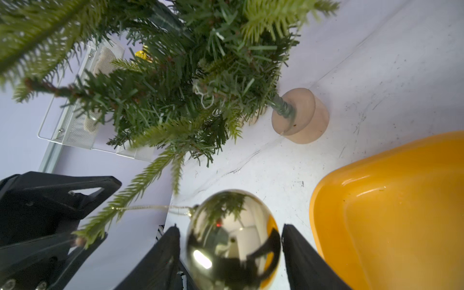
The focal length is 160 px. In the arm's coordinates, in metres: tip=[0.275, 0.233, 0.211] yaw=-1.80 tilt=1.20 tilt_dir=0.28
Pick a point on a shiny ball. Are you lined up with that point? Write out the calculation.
Shiny ball: at (233, 241)
Going straight down, the gripper lands at: (230, 235)
Gap right in the image: about 0.018 m
Gap up in the image: about -0.002 m
Image right, in the arm's axes = (cos(yaw), sin(yaw)) = (cos(-1.80), sin(-1.80)) = (-0.227, -0.974)
Image up, in the arm's axes = (-sin(yaw), cos(yaw)) = (0.974, -0.227)
Move = gap right * image right + gap up * image up = 0.018 * (-0.227, -0.974) + (-0.002) * (0.974, -0.227) = (-0.006, -0.017) m
Goal = tip + move = (0.275, 0.233) + (-0.006, -0.017) = (0.269, 0.216) m
Length of the move = sqrt((-0.006)^2 + (-0.017)^2) = 0.018 m
Lined up (within 0.02 m)? 0.018 < 0.02, so yes
